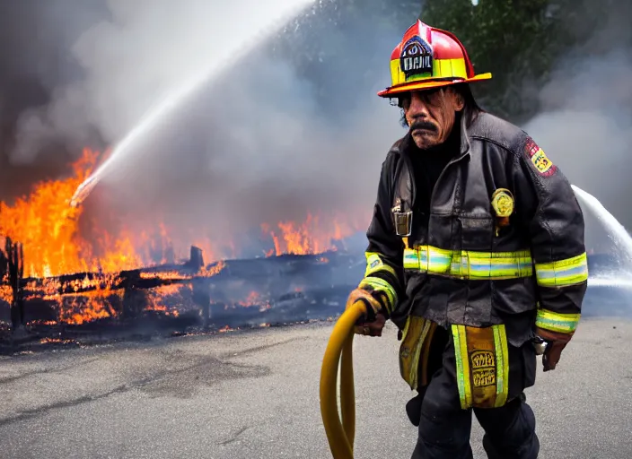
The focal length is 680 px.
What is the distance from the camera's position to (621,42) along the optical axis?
11.2 meters

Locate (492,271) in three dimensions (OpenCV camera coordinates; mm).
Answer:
(612, 145, 2354)

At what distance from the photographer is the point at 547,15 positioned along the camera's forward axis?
11.6 meters

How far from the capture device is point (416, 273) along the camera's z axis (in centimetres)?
253

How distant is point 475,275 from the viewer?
7.73 feet

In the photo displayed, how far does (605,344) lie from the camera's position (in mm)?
5602

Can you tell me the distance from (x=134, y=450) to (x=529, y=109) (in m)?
10.1

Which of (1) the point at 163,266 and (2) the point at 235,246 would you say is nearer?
(1) the point at 163,266

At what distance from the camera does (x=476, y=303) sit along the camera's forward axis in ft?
7.76

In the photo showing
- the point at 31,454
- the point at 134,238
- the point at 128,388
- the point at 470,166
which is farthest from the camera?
the point at 134,238

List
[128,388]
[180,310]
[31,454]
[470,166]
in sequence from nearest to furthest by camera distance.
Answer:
[470,166] < [31,454] < [128,388] < [180,310]

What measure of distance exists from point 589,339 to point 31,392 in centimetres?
444

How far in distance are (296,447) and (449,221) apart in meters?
1.71

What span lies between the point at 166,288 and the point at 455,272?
522 centimetres

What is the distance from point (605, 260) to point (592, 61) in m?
3.68

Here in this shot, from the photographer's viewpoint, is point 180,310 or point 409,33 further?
point 180,310

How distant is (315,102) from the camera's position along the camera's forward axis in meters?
10.7

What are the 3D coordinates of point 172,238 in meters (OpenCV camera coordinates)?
(-1.98, 0.12, 9.37)

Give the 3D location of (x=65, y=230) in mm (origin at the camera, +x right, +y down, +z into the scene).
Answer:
(-3048, 16, 8234)

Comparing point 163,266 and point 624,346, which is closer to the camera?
point 624,346

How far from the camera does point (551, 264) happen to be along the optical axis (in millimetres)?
2309

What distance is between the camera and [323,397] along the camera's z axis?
231 cm

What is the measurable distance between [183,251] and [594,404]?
6.39 metres
